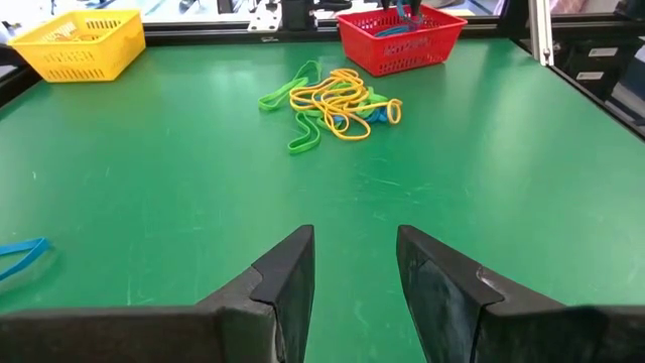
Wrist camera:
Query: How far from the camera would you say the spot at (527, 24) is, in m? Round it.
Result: About 0.54 m
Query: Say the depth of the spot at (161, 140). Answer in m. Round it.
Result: About 0.34 m
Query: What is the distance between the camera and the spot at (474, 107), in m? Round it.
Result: About 0.38 m
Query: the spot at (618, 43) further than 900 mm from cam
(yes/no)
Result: No
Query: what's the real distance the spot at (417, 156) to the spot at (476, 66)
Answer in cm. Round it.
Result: About 25 cm
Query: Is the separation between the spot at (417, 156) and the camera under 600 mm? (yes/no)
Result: Yes
